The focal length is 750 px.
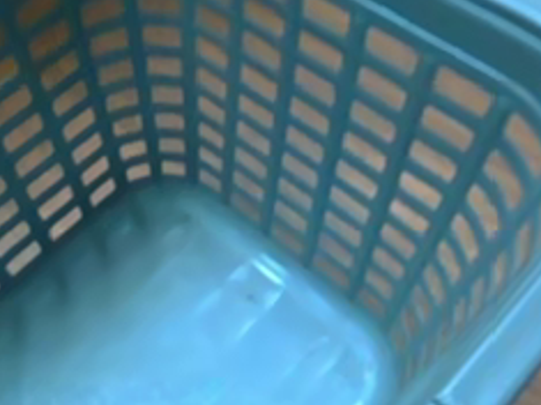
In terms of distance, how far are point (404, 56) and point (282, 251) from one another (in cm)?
20.9

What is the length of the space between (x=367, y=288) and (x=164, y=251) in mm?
139

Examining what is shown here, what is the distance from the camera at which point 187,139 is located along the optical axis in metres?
0.49

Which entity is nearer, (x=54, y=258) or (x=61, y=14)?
(x=61, y=14)

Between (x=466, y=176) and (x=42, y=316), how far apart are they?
0.28 m

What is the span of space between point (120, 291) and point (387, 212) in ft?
0.63

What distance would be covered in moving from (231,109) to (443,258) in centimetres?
14.7

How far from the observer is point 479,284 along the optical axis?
342 millimetres

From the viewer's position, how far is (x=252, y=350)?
475 millimetres

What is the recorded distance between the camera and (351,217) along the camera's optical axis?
1.403 feet

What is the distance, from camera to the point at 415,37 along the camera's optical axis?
31.0cm

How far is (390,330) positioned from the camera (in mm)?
469

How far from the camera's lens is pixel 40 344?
1.531 feet

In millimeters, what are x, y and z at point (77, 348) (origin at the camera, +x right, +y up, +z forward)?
(-124, -93, 467)

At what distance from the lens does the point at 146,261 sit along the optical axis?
50.2 cm

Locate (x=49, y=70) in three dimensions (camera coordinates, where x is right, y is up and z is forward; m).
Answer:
(-0.126, 0.075, 0.415)

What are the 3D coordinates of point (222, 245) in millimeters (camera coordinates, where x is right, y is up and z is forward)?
(-34, -29, 512)

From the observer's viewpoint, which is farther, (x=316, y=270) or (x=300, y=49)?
(x=316, y=270)

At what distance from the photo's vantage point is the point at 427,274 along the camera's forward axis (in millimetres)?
407

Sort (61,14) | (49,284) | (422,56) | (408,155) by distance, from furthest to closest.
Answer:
(49,284) → (61,14) → (408,155) → (422,56)

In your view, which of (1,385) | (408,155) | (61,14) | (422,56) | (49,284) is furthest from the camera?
(49,284)

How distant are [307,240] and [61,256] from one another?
6.55 inches

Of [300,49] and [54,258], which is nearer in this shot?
[300,49]
